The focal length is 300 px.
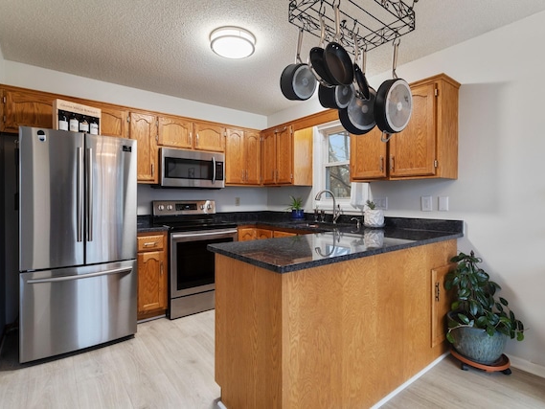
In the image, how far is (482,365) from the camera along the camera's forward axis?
2000mm

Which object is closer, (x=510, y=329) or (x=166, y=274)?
(x=510, y=329)

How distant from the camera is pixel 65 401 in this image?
1773mm

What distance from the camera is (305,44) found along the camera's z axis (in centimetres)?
245

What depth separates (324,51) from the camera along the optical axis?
133 cm

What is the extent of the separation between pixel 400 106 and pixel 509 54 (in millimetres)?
1286

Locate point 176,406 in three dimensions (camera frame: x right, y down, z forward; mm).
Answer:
(-557, 1175, 1743)

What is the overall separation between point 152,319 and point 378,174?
2583 mm

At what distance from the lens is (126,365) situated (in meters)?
2.18

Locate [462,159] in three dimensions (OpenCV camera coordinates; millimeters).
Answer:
(1519, -361, 2398)

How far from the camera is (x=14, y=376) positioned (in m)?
2.02

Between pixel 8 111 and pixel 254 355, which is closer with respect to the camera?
pixel 254 355

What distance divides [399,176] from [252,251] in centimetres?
158

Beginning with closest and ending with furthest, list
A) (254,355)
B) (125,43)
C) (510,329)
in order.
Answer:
(254,355) → (510,329) → (125,43)

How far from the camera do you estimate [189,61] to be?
2.71m

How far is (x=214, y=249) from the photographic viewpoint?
159 cm

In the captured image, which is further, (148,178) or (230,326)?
(148,178)

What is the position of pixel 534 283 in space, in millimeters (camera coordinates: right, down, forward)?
(1805, 540, 2058)

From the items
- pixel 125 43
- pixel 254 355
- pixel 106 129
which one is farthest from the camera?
pixel 106 129

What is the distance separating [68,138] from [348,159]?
273 centimetres

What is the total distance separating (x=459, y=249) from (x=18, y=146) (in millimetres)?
3411

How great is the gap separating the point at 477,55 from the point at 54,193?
3.37 meters

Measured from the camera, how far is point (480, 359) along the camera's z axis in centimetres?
203
